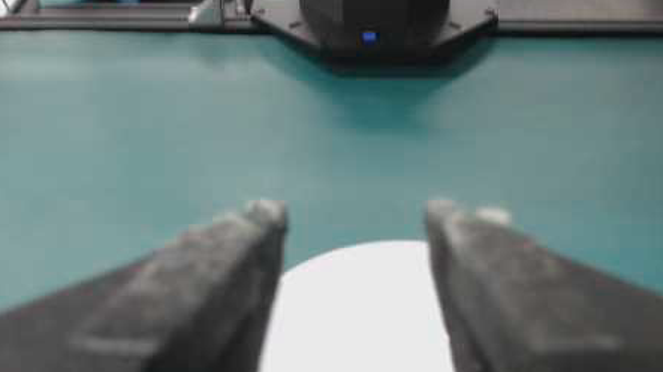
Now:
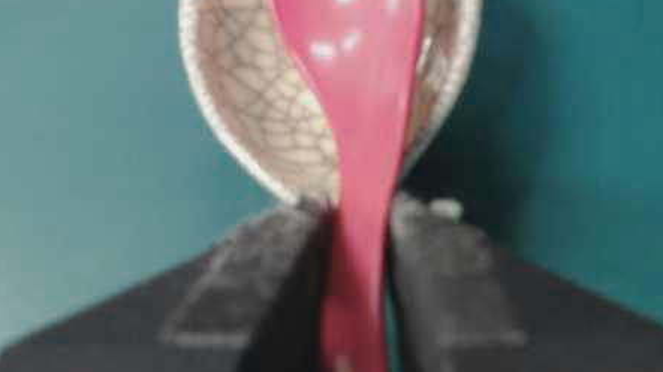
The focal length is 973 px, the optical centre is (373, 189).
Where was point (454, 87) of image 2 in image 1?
out of view
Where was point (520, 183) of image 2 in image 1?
out of view
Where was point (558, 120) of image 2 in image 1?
out of view
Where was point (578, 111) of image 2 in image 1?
out of view
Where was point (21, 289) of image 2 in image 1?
out of view
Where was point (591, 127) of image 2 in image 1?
out of view
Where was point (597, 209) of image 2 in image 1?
out of view
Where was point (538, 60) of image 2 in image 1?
out of view
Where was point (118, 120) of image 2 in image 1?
out of view
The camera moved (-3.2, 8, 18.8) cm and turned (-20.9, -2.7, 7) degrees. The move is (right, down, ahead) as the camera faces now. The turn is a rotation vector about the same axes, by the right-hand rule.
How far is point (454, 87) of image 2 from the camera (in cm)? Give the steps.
Match in image 1: out of view, so can't triangulate
Depth by eye ≈ 18.3 cm
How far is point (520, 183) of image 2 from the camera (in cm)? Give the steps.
Match in image 1: out of view, so can't triangulate
Depth by eye ≈ 20.4 cm
